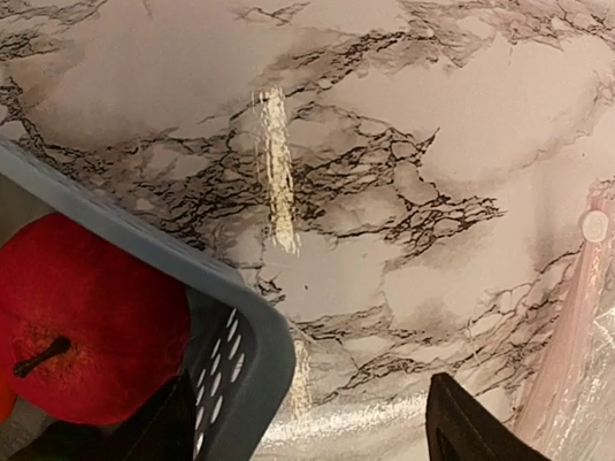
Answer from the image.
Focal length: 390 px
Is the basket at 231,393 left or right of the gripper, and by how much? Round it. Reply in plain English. The left/right gap between the gripper fingers and the basket at 231,393 measures 2 centimeters left.
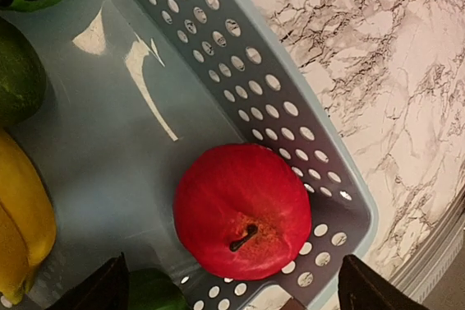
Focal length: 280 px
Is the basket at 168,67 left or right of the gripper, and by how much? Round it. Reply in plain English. The left/right gap between the gripper fingers and the basket at 168,67 measures 4 centimeters left.
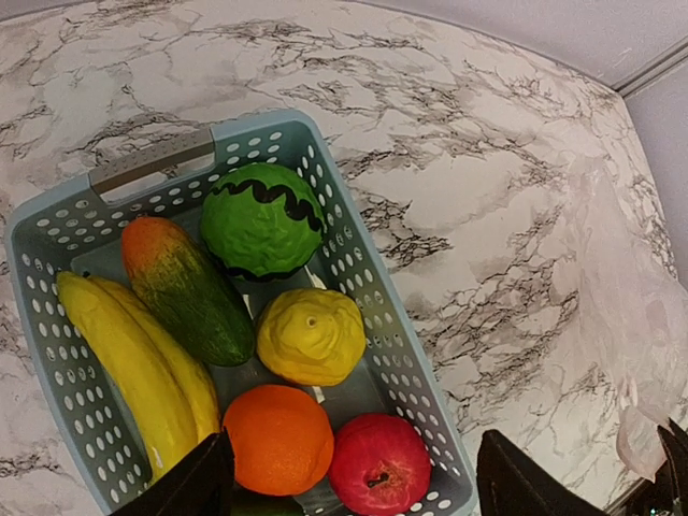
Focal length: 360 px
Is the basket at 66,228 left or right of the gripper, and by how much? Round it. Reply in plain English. The left/right gap between the gripper fingers and the basket at 66,228 measures 19 centimeters left.
